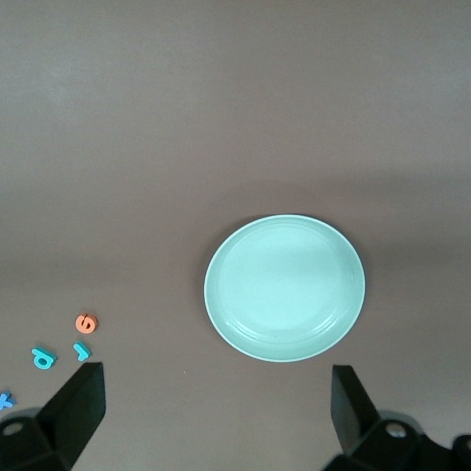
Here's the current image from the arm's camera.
Which way is the green plate at (283, 288) from the gripper, left or right?
a) right
b) left
Answer:
a)
Report the depth value at the green plate at (283, 288).
a) 30.9 centimeters
b) 49.9 centimeters
c) 19.2 centimeters
Answer:
b)
